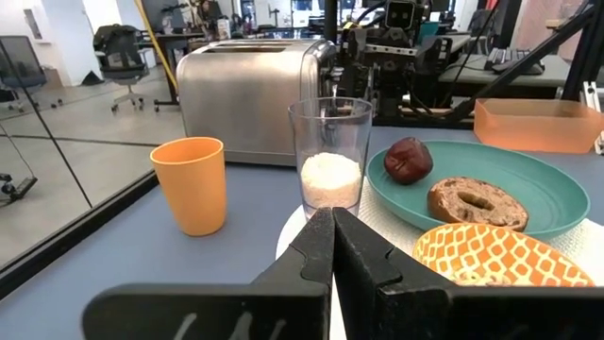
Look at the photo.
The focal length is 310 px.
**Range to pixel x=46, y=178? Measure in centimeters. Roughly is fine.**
Somewhere near 225cm.

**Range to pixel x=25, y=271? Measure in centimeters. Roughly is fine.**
Somewhere near 30cm.

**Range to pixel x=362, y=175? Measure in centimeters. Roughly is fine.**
Somewhere near 34cm.

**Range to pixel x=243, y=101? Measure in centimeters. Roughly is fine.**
Somewhere near 49cm.

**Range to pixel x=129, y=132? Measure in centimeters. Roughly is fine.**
Somewhere near 308cm.

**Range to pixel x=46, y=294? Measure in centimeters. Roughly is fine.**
Somewhere near 30cm.

